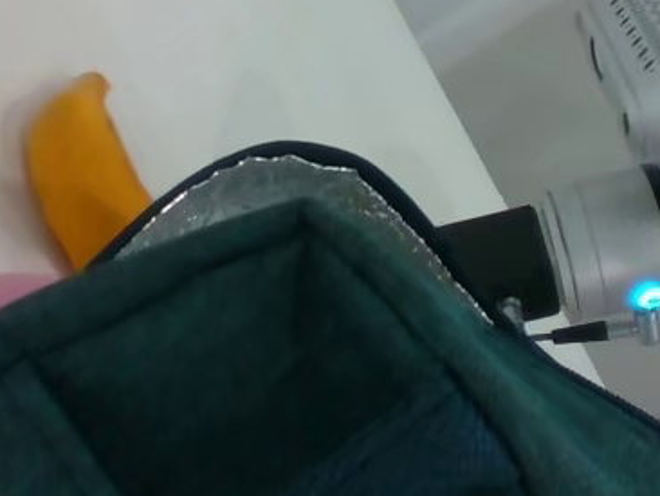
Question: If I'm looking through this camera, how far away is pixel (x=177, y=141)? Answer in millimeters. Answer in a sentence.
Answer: Pixel (x=177, y=141) appears at a camera distance of 539 millimeters.

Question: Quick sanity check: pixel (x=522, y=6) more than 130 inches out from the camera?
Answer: No.

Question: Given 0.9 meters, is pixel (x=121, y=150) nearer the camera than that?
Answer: Yes.

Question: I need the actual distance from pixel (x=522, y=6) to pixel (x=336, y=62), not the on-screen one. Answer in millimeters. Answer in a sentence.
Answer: The distance separating pixel (x=522, y=6) and pixel (x=336, y=62) is roughly 708 millimeters.

